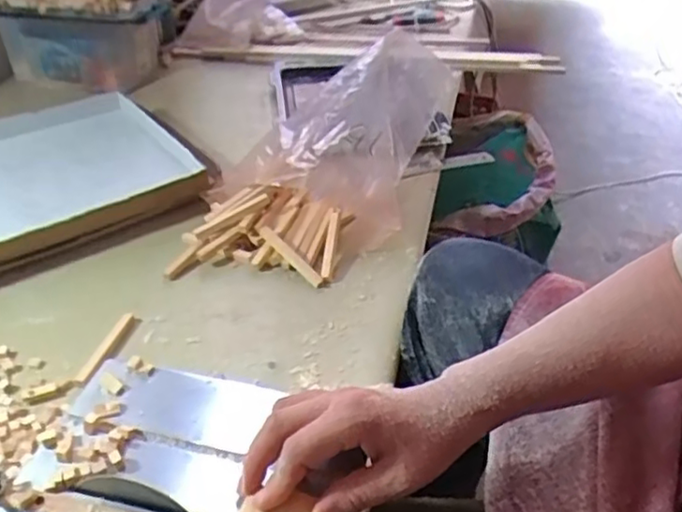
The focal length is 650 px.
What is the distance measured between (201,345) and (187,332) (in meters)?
0.021

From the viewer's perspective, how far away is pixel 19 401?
60.3cm

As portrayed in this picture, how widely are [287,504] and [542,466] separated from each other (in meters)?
0.219

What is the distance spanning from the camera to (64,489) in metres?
0.431

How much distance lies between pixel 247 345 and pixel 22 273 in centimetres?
31.1

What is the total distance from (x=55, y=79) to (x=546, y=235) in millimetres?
1058

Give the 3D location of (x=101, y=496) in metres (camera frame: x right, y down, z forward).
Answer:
(-0.158, 0.159, 0.433)

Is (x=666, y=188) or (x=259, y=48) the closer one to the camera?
(x=259, y=48)

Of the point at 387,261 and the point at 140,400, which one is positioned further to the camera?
the point at 387,261

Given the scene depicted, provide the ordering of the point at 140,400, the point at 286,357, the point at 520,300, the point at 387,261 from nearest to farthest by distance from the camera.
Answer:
the point at 140,400 < the point at 520,300 < the point at 286,357 < the point at 387,261

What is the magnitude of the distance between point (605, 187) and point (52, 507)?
2.200 meters

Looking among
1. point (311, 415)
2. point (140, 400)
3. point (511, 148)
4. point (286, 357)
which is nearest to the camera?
point (311, 415)

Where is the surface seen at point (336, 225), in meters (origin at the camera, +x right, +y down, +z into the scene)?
(-0.005, -0.038, 0.807)

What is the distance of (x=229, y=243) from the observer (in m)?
0.793

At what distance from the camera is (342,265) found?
2.566 ft

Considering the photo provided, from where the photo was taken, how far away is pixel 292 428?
41.2 centimetres

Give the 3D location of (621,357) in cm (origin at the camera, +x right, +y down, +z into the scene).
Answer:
(18.4, 6.7, 42.9)

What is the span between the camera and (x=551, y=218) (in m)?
1.411

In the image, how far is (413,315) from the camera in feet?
2.138

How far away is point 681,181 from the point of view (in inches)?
92.82

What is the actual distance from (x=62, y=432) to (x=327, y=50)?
128.0 centimetres

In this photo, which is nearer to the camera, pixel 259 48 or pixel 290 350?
pixel 290 350

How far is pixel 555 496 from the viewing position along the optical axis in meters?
0.502
